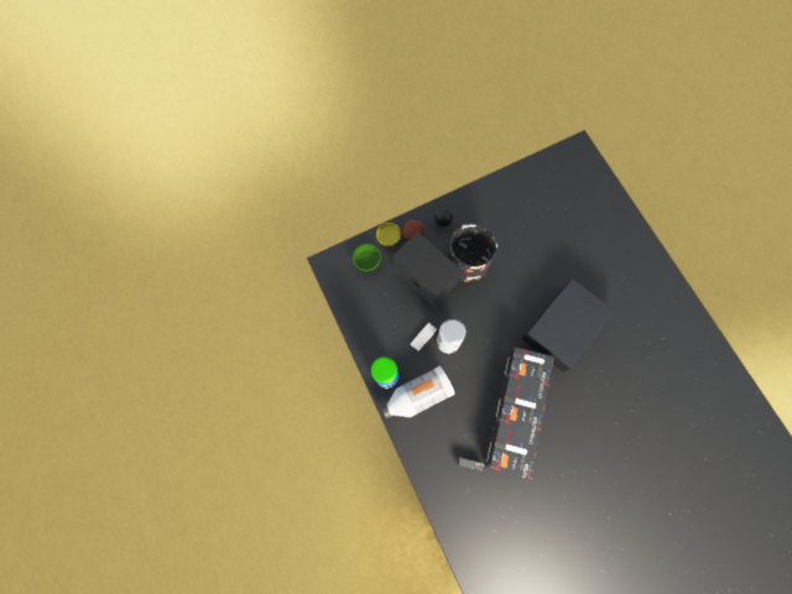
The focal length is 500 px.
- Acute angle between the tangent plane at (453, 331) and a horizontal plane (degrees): 0
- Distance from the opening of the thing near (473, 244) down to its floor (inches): 4
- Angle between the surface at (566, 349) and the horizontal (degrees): 0
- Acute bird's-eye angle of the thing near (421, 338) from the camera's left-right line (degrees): 49
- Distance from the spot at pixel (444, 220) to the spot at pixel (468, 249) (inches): 4
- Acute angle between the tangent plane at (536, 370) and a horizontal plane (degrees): 0
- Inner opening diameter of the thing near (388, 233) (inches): 2
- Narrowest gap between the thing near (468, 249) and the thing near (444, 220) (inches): 2
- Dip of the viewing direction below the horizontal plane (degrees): 75
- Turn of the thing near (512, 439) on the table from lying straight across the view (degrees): 75
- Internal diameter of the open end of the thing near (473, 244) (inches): 4
